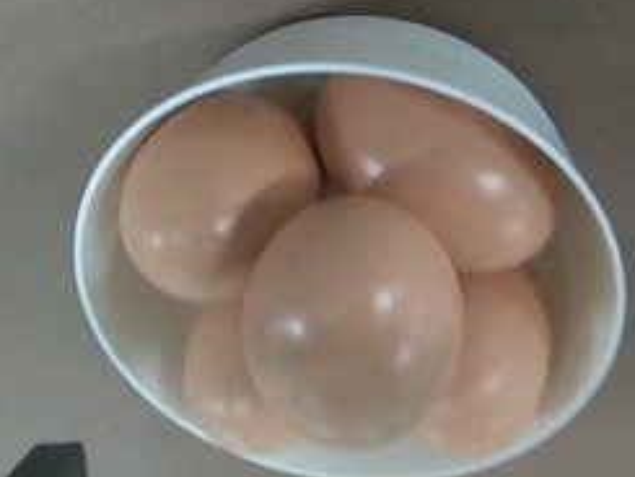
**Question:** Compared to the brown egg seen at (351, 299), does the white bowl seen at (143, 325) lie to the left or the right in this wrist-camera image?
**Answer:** Left

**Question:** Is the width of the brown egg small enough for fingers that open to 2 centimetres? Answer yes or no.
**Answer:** No

